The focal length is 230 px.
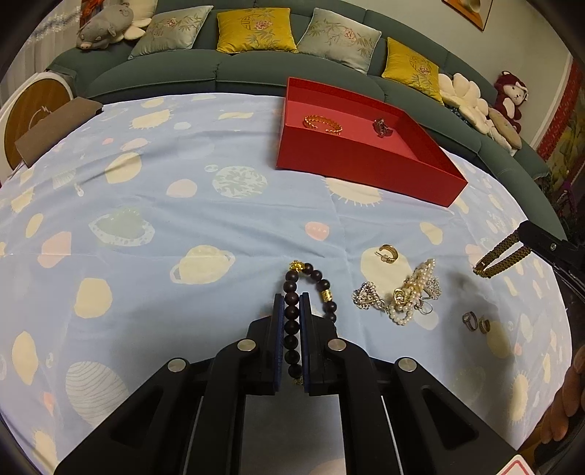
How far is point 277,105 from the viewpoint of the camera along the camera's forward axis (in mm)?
331

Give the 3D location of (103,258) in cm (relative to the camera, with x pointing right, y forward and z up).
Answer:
(-14.5, 12.7, -0.9)

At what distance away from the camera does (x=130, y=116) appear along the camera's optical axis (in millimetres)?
256

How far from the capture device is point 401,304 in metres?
0.152

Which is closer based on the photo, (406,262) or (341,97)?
(406,262)

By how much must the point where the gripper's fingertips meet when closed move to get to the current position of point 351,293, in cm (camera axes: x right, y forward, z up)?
(4.1, 2.6, 0.0)

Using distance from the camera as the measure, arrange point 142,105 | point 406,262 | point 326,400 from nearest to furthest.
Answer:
point 326,400, point 406,262, point 142,105

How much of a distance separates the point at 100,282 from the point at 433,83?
1.627m

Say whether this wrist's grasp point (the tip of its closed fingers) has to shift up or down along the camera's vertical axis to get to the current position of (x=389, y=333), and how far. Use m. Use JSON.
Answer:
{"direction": "down", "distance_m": 0.027}

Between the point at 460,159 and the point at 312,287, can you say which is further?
the point at 460,159

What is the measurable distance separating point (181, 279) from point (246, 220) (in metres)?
0.070

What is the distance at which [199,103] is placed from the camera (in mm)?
299

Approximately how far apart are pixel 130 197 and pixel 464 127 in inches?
55.92

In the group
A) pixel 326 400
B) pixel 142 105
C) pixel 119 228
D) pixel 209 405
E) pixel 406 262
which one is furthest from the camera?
pixel 142 105

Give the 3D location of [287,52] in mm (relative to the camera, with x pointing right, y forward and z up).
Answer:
(-34, 835, 981)

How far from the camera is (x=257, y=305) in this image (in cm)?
13.8

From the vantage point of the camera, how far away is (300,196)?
0.673ft

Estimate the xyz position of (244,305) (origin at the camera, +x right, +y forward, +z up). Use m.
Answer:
(-0.031, 0.136, -0.037)

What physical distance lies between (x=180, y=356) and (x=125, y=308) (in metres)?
0.050

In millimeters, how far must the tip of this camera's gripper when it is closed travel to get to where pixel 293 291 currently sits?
8

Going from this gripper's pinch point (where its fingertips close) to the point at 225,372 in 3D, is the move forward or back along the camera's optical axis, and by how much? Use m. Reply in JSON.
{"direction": "back", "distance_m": 0.071}

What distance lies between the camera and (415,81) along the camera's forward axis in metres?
0.907

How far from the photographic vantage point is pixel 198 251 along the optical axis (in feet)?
0.497

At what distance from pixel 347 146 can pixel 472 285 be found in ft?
0.648

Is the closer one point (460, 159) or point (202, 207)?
point (202, 207)

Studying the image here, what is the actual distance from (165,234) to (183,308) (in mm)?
62

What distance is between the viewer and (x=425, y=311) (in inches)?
6.22
